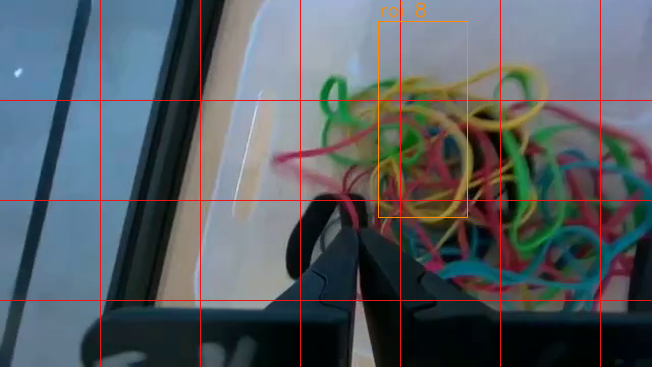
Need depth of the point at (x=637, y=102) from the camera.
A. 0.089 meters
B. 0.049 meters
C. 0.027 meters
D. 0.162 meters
D
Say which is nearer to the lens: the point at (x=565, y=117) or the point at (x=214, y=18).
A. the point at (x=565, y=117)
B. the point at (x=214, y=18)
A
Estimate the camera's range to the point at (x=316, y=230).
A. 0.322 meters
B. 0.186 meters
B
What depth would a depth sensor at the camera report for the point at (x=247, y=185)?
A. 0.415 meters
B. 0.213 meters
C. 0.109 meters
B
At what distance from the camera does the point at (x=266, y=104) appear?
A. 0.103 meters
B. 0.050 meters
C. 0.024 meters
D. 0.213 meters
D
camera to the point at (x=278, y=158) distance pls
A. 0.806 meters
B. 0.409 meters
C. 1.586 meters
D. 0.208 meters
D
